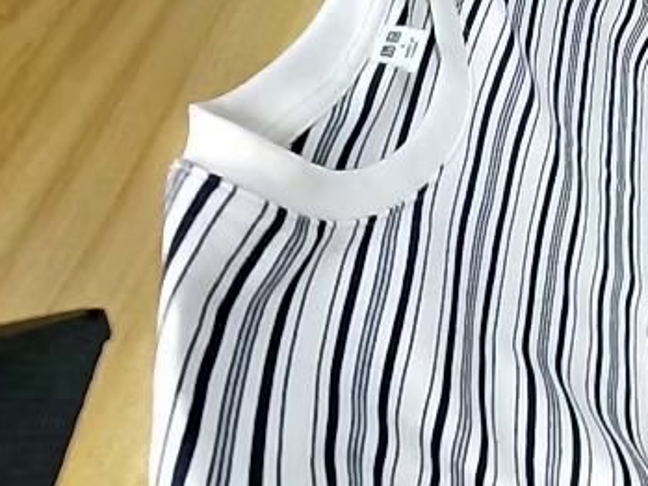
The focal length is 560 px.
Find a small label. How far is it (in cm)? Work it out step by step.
Pixel: (401, 45)
Edge pixels: (380, 39), (422, 52)
Span in the image = √((422 − 380)² + (52 − 39)²) = 44 px
Real span ≈ 2.0 cm
Depth = focal length × real span / span in the image = 560 × 2.0 / 44 = 25.5 cm
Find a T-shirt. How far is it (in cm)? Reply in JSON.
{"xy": [422, 468], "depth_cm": 18.5}
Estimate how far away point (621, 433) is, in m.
0.222
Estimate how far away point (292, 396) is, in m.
0.173
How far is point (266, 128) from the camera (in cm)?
19.8
